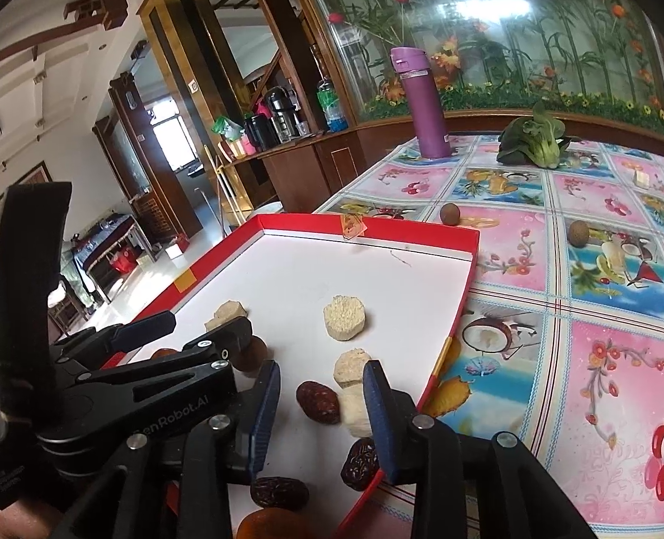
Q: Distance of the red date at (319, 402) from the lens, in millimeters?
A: Roughly 134 mm.
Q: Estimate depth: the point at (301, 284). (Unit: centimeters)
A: The depth is 24.9 cm.
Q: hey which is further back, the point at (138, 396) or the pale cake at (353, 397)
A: The more distant is the pale cake at (353, 397).
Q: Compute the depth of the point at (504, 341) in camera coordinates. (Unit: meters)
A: Around 0.149 m.
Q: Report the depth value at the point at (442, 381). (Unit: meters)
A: Roughly 0.144 m.
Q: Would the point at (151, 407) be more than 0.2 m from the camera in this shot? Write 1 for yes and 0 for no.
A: 0
